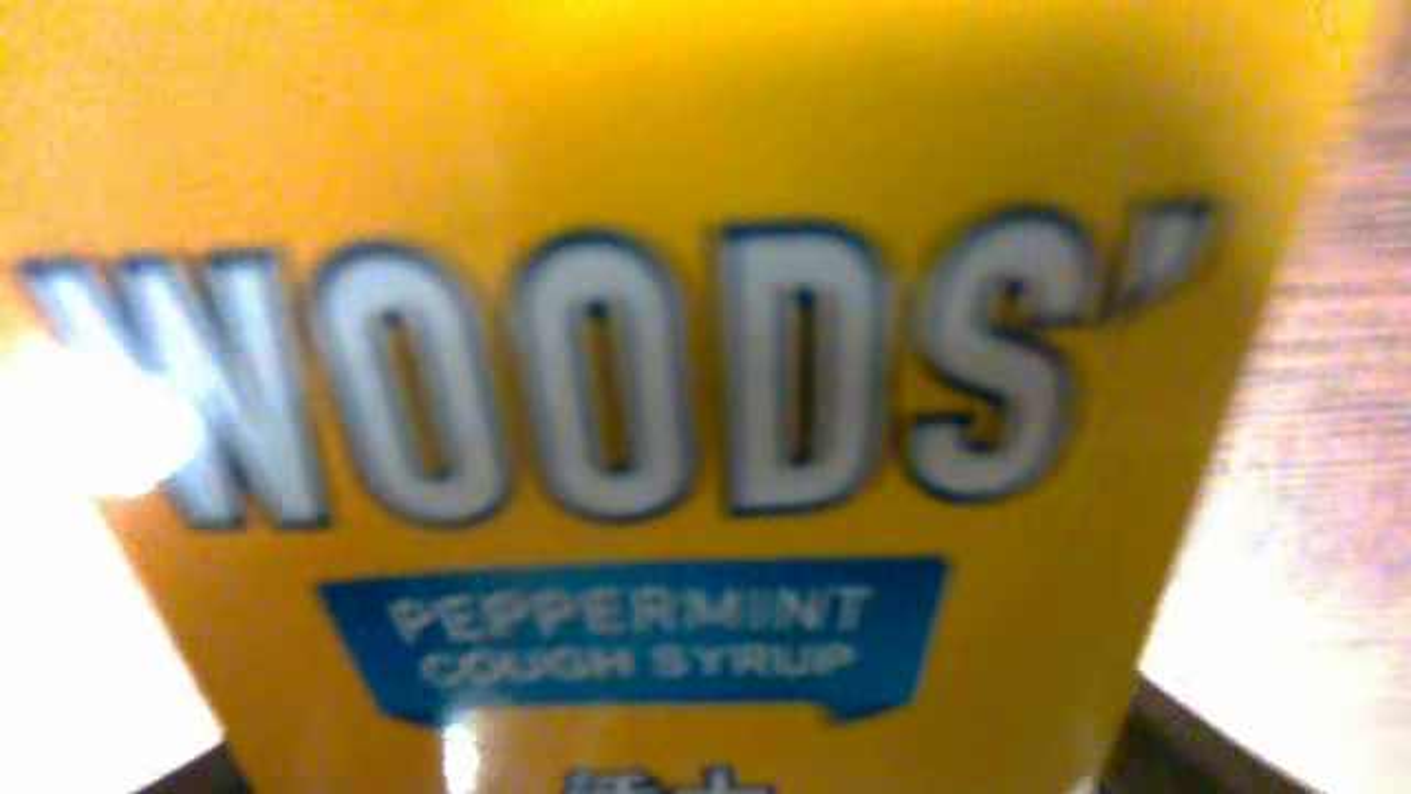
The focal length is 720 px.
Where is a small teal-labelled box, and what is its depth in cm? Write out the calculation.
Location: (781, 629)
Endpoints: (350, 646), (930, 637)
Size in the image = √((930 - 350)² + (646 - 637)²) = 580 px
Actual size ≈ 3.1 cm
Distance from the camera = focal length · actual size / size in the image = 720 · 3.1 / 580 = 3.8 cm
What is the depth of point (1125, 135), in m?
0.027
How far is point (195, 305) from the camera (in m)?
0.029
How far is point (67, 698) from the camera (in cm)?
10.6
